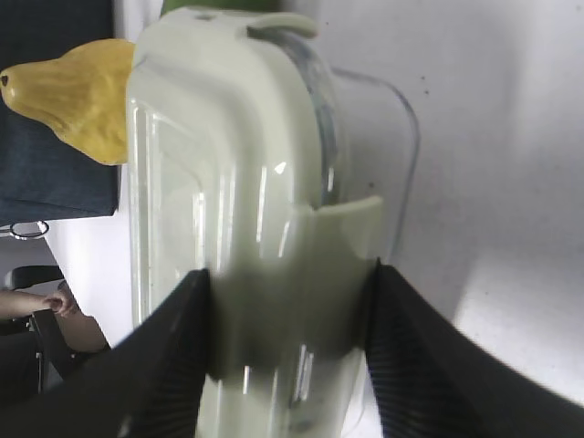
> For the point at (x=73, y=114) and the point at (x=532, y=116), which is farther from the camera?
the point at (x=73, y=114)
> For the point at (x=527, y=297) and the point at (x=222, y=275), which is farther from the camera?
the point at (x=527, y=297)
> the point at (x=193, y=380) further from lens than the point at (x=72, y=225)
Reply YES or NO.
NO
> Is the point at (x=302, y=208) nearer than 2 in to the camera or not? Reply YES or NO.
NO
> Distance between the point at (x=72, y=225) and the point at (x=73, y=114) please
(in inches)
about 12.2 in
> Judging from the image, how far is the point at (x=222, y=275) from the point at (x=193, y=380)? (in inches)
about 0.9 in
